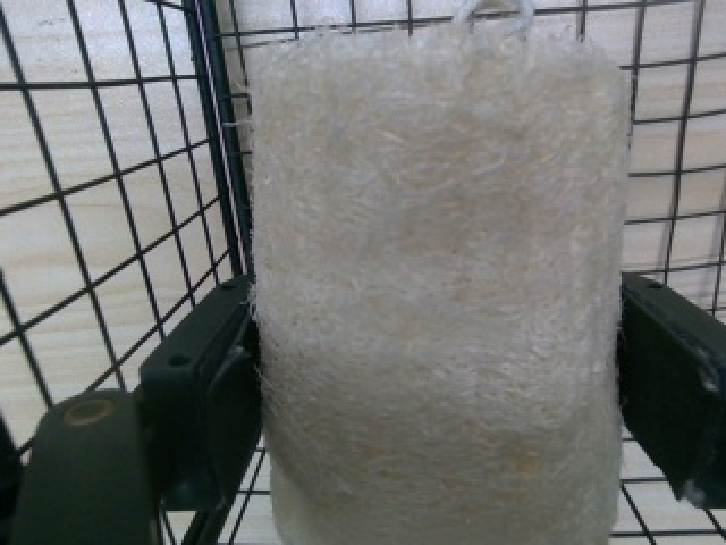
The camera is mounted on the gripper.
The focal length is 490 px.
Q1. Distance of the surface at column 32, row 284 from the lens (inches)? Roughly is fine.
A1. 6 inches

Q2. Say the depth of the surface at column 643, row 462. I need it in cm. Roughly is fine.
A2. 15 centimetres

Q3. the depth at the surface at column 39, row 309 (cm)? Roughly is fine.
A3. 15 centimetres

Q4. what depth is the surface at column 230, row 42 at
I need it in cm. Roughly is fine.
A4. 12 centimetres

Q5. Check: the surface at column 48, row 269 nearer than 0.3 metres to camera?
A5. Yes

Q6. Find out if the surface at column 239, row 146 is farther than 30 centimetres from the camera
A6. No

